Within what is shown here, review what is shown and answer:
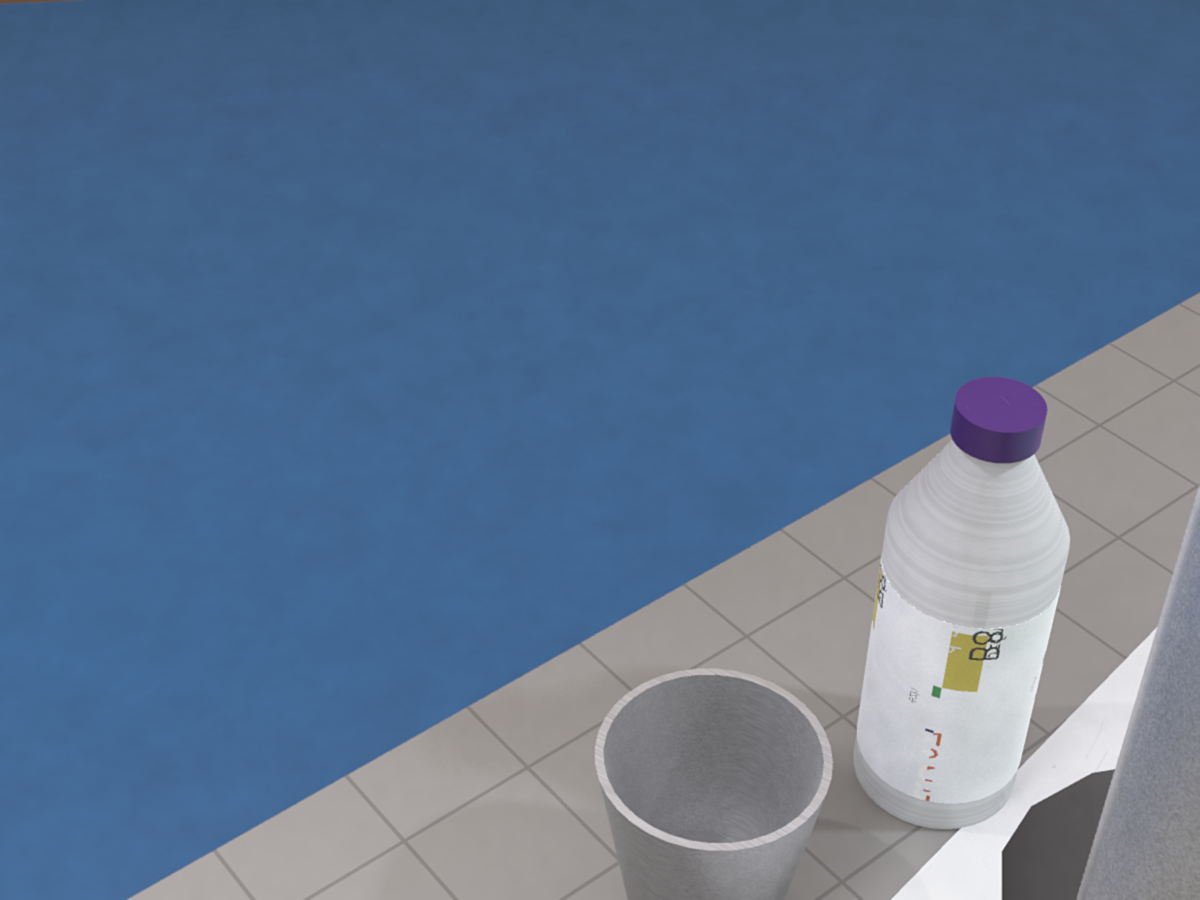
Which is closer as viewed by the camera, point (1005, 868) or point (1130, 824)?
point (1130, 824)

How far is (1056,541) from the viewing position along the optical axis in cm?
60.4

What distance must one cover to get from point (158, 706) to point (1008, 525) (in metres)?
1.115

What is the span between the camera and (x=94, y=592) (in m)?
1.668

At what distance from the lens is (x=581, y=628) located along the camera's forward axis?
1634mm

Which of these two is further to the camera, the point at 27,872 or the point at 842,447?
the point at 842,447

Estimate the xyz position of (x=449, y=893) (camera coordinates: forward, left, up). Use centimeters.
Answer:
(65.3, 5.5, -16.3)

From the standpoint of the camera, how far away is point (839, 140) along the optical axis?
7.649 ft

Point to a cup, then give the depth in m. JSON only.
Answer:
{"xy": [711, 785], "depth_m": 0.659}

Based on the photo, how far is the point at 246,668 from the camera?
1.593m

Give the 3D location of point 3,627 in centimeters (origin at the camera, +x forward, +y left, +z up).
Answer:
(163.1, 54.6, -16.3)

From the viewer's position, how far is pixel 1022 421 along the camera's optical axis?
1.898ft

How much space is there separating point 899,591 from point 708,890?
121 mm

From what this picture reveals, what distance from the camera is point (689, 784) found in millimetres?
659

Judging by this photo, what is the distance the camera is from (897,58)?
98.89 inches

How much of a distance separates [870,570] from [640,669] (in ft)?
0.391

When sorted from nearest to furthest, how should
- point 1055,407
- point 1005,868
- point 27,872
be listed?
point 1005,868 < point 1055,407 < point 27,872

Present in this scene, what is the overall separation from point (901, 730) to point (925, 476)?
4.04 inches
